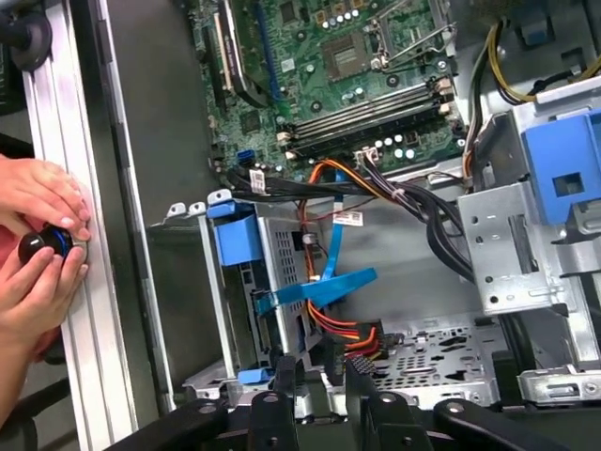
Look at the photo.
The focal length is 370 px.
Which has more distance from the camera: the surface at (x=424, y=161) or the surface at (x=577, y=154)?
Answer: The surface at (x=424, y=161)
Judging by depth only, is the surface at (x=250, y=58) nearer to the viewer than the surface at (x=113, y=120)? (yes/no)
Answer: No
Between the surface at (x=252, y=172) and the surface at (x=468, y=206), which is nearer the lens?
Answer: The surface at (x=468, y=206)
